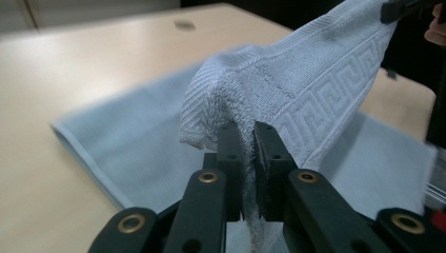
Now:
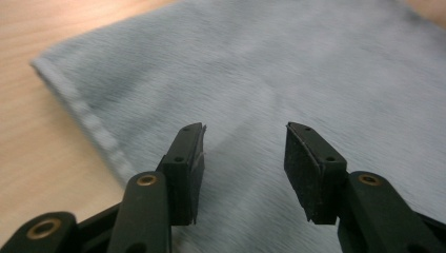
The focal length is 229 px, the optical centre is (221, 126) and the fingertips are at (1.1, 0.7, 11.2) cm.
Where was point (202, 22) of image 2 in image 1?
[152, 99]
